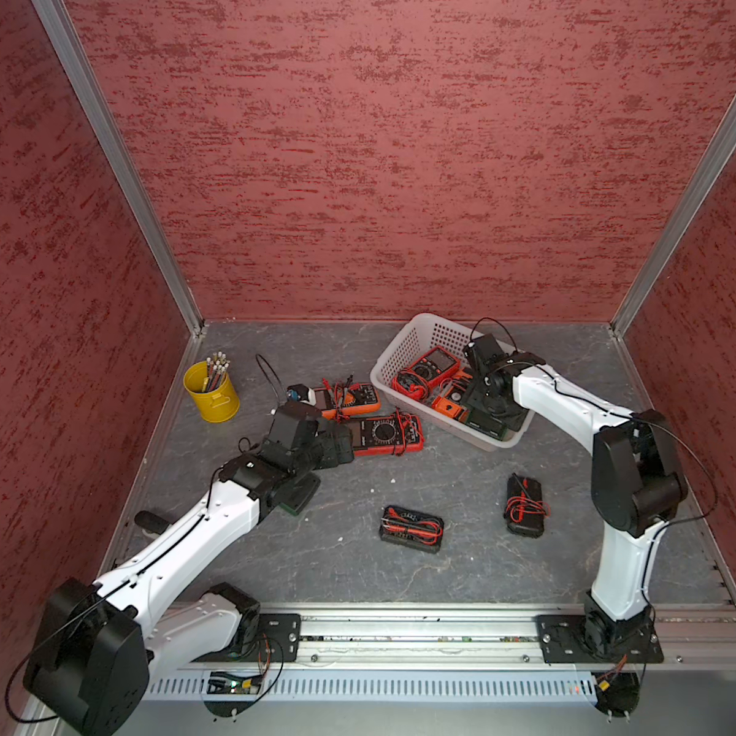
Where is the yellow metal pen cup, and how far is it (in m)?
(220, 405), 0.972 m
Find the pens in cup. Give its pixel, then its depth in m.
(218, 363), 0.912 m
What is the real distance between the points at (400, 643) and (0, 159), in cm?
97.9
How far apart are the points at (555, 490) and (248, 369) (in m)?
0.77
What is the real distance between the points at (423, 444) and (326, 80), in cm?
73.6
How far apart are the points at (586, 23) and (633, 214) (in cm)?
42.9
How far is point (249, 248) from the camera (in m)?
1.08
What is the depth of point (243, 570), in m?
0.83
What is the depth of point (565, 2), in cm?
71.2
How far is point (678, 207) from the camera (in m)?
0.98
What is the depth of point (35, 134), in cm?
71.3
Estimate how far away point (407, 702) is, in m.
0.71
